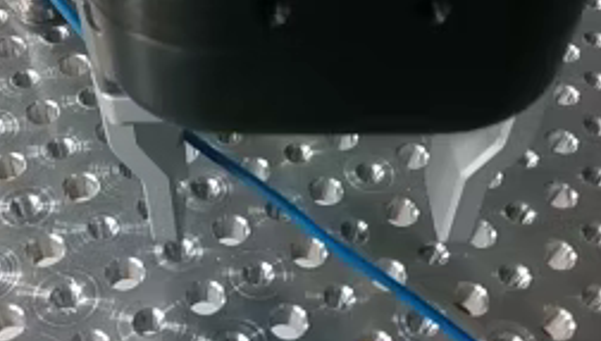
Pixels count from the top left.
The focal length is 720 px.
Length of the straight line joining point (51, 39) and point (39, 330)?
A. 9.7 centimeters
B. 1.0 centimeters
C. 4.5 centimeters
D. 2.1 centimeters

A. 9.7 centimeters

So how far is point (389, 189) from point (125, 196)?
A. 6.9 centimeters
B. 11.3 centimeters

A. 6.9 centimeters

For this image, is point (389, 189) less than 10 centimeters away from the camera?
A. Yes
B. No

B. No

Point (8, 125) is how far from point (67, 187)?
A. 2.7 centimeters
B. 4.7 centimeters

A. 2.7 centimeters

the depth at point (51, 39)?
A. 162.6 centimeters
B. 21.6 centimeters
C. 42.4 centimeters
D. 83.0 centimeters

B. 21.6 centimeters

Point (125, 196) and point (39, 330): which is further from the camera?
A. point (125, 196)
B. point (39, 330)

A. point (125, 196)

